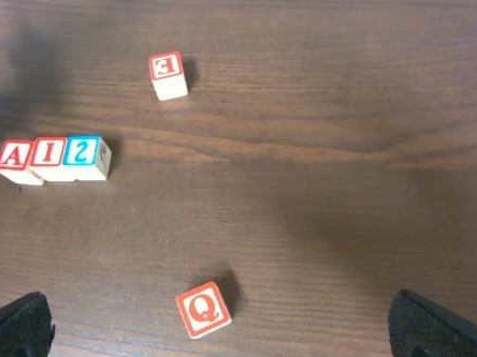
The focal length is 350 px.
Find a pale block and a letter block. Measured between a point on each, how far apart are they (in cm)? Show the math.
Pale block: pixel (87, 153), depth: about 29.7 cm
Letter block: pixel (47, 165), depth: about 29.6 cm
Difference across the image: about 3.5 cm
Depth difference = 29.7 - 29.6 = 0.1 cm
Distance = sqrt(difference across the image^2 + depth difference^2) = sqrt(3.5^2 + 0.1^2) = 3.5 cm
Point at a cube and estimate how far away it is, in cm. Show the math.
Position in the image: (167, 70)
Edge pixels: (163, 53), (172, 97)
Size in pixels = sqrt((172 - 163)^2 + (97 - 53)^2) = 45 px
Actual size: about 4.1 cm
Depth = focal length * actual size / size in pixels = 350 * 4.1 / 45 = 31.9 cm
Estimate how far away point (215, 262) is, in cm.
28.3
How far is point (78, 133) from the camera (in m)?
0.343
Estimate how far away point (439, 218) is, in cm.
27.9
